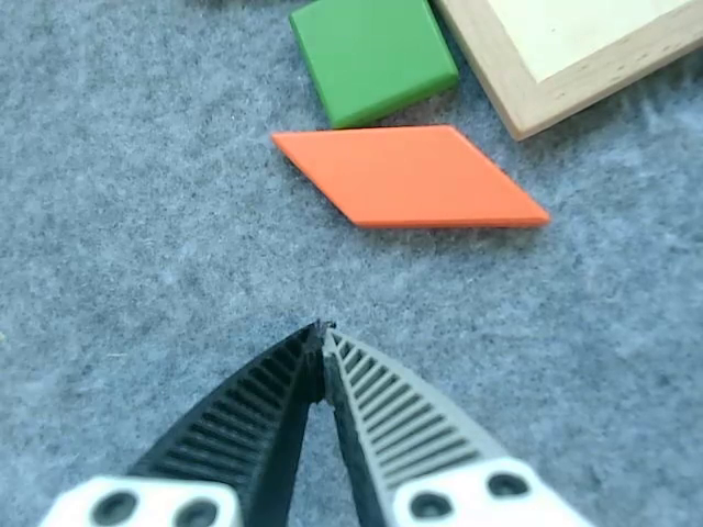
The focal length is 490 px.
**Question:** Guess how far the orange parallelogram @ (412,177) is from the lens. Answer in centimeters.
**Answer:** 12.5 centimeters

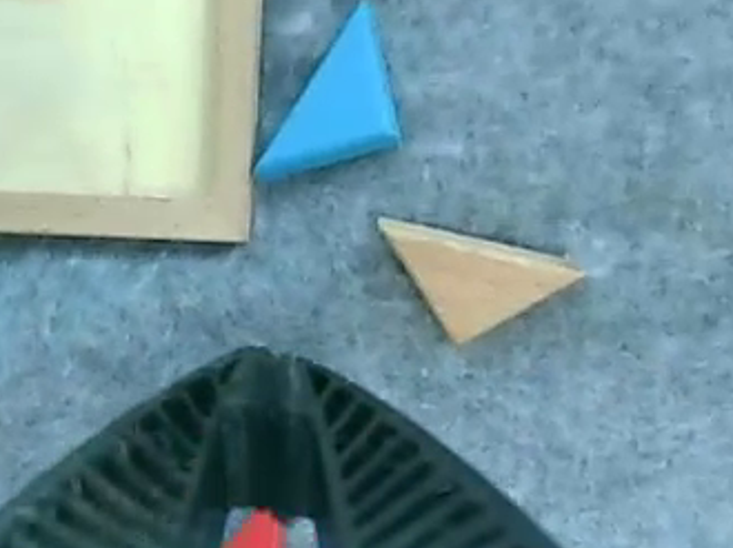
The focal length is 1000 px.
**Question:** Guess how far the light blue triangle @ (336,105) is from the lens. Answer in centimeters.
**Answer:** 22.5 centimeters

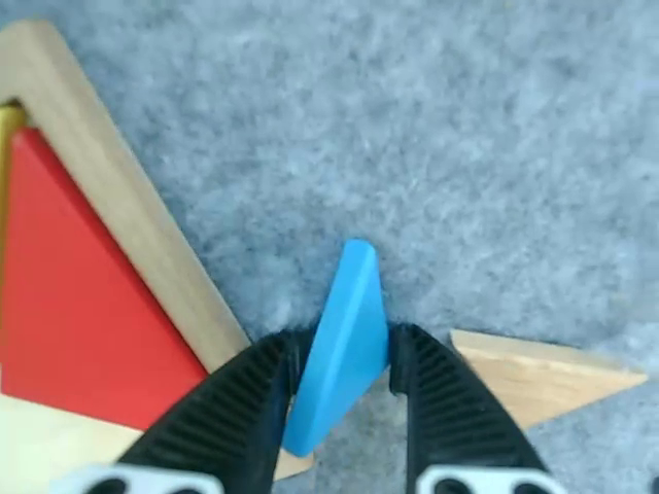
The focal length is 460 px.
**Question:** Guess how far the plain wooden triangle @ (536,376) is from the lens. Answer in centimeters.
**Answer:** 11.1 centimeters

